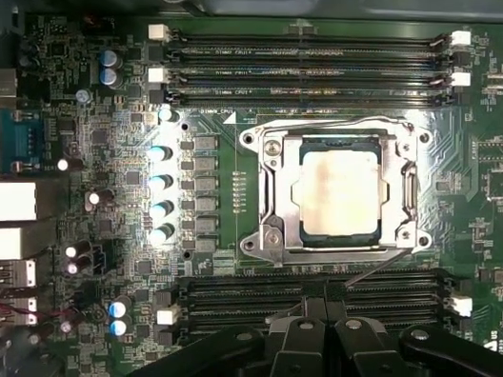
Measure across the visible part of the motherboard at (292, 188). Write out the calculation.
Physical size: about 15.2 cm
Edge pixels: (292, 20), (292, 307)
Size in the image = 307 - 20 = 287 px
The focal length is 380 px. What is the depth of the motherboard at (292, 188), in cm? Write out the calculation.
Distance = focal length * physical size / size in the image = 380 * 15.2 / 287 = 20.1 cm
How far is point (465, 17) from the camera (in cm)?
20.2
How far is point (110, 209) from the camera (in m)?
0.19
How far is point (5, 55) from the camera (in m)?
0.17
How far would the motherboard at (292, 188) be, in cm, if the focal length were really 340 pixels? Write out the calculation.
Distance = focal length * physical size / size in the image = 340 * 15.2 / 287 = 18.0 cm
